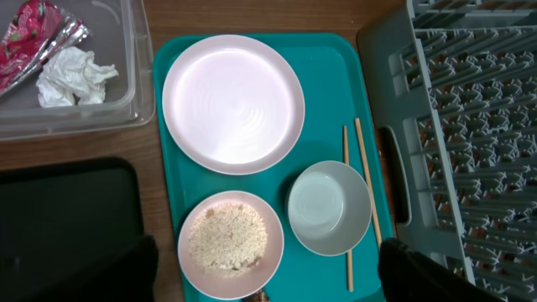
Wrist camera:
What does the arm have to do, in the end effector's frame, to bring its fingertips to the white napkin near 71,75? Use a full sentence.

In the end effector's own frame, reaching the white napkin near 71,75 takes a move of 20.1 cm to the left, 2.1 cm up and 20.9 cm forward.

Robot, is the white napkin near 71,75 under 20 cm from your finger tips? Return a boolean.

false

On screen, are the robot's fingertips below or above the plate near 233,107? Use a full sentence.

The robot's fingertips appear below the plate near 233,107 in the picture.

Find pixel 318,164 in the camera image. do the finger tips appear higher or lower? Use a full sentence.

The finger tips are lower in the camera image.

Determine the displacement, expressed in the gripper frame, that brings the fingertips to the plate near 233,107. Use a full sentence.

Measured from the fingertips in gripper coordinates, the plate near 233,107 lies 4.8 cm to the left, 3.7 cm down and 28.6 cm forward.

